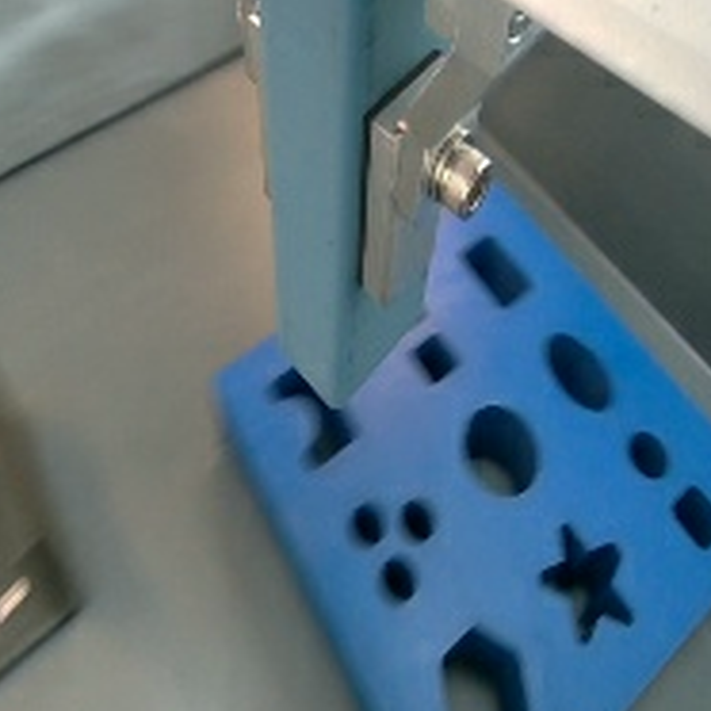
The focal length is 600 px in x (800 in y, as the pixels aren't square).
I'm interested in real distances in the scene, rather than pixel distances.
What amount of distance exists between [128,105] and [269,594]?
0.362 m

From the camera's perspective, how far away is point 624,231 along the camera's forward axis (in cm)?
45.4

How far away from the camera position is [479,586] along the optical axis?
1.009ft

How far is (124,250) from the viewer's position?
454mm

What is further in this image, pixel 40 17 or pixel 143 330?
pixel 40 17

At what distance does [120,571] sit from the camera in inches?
13.76

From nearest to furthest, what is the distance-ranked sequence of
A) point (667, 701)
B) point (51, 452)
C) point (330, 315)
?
point (330, 315) < point (667, 701) < point (51, 452)

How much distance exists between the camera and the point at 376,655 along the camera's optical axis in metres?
0.290

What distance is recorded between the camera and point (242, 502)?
37.2 cm

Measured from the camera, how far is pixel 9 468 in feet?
1.196

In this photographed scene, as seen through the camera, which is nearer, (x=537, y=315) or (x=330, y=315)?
(x=330, y=315)

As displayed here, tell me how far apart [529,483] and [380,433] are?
0.289ft

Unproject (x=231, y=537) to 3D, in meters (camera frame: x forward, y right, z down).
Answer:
(0.363, -0.076, 0.083)

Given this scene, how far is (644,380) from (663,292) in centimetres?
10.5

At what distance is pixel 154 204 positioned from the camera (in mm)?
476

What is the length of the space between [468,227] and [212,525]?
8.82 inches

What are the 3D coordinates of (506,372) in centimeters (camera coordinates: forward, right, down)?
(36.3, 9.0, 0.8)

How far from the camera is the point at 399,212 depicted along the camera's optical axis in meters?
0.125

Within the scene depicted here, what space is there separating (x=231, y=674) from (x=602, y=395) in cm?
25.0

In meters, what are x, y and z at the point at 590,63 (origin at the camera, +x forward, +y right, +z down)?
(0.445, 0.173, -0.162)

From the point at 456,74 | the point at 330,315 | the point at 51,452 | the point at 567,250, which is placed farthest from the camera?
the point at 567,250

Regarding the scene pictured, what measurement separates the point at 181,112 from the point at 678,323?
424 mm

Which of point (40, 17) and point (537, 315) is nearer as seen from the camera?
point (537, 315)
